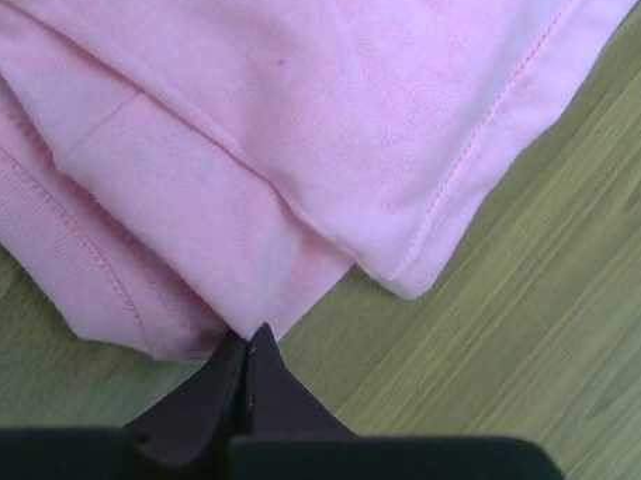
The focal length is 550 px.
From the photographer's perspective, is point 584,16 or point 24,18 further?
point 584,16

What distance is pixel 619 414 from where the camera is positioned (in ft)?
0.81

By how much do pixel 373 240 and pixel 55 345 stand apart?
85mm

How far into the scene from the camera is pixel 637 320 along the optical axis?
0.748 feet

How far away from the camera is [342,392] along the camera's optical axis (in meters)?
0.18

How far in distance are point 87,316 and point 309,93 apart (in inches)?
2.86

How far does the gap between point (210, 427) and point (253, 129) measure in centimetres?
6.8

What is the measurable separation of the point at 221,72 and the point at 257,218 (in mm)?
33

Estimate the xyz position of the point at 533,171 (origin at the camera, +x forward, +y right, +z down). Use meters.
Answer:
(0.179, 0.066, -0.021)

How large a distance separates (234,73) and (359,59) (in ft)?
0.09

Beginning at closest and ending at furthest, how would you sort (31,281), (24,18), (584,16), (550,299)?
1. (24,18)
2. (31,281)
3. (584,16)
4. (550,299)

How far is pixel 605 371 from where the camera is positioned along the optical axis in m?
0.23

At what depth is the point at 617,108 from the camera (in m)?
0.18

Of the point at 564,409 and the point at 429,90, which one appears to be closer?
the point at 429,90

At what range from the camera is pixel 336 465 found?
32 millimetres

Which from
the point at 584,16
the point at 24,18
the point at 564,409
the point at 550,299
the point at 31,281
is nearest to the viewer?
the point at 24,18

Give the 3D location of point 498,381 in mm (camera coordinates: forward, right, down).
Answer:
(205, 65, 52)

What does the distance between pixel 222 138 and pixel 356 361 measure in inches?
3.44

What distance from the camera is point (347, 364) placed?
173 millimetres

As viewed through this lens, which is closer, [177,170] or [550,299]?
[177,170]

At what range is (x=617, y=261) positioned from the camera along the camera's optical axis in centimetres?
21.1

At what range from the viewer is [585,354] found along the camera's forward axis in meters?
0.22

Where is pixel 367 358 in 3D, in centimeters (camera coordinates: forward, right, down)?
(17.6, 1.5, 3.8)
